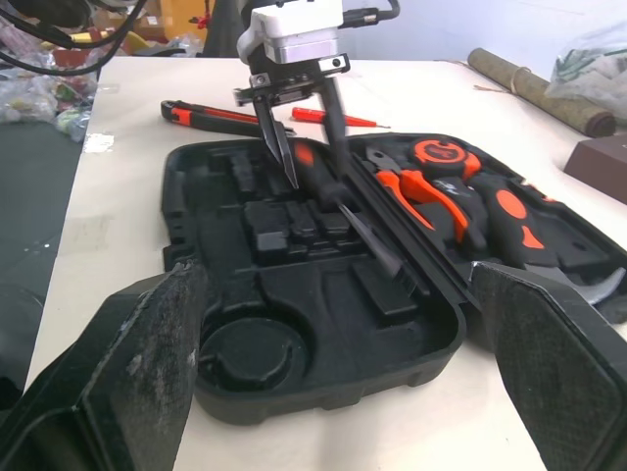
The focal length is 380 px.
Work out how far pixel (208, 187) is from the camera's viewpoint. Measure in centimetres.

30.7 cm

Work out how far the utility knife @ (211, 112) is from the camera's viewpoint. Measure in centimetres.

43.2 cm

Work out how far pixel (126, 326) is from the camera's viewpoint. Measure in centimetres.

6.1 cm

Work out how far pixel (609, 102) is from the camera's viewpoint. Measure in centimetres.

51.6 cm

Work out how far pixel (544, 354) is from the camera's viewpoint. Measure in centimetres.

7.0 cm

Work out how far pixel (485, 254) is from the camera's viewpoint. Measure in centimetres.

26.2 cm

